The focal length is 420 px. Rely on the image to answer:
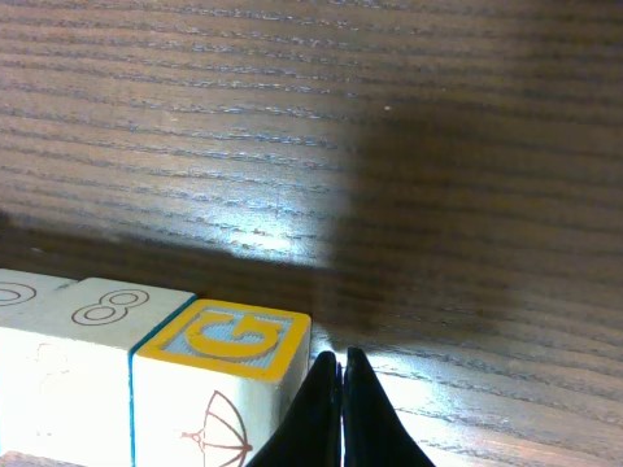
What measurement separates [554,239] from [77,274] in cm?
12.0

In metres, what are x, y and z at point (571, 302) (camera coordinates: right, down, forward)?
(0.059, 0.016, 0.092)

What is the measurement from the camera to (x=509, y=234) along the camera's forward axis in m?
0.091

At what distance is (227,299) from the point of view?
10.9 cm

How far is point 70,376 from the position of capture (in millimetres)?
85

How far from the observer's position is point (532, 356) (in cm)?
9.7

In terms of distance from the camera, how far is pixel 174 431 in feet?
0.273

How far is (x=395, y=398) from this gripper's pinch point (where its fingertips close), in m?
0.021

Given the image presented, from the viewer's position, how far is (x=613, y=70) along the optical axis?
3.16 inches

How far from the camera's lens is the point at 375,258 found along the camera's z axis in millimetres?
99

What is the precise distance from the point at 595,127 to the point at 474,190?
0.027m

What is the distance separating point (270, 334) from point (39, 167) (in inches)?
2.90

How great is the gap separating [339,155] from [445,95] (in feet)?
0.085

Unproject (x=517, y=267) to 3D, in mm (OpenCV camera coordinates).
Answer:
(47, 8, 93)

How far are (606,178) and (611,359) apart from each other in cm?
4.2

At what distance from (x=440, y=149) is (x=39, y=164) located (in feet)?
0.326

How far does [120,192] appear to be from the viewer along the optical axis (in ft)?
0.353

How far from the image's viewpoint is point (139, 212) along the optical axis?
10.8cm

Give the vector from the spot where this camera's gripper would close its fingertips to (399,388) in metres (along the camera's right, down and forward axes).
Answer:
(0.017, 0.005, 0.010)

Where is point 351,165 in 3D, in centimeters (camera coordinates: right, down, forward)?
(0.9, -1.5, 9.5)

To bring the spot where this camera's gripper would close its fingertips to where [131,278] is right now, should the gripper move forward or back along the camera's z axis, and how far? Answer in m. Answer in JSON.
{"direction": "forward", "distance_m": 0.018}

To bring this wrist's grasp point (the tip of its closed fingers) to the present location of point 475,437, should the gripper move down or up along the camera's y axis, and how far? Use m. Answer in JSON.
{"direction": "down", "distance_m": 0.017}
